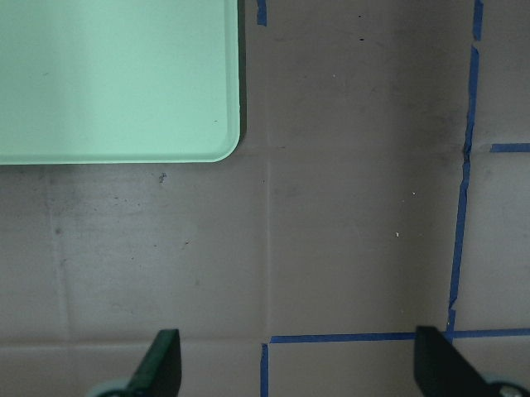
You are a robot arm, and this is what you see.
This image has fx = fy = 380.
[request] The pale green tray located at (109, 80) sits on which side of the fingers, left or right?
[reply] left
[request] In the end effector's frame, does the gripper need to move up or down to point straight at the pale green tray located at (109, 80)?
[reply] up
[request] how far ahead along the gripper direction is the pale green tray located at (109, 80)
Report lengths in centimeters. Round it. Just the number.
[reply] 27
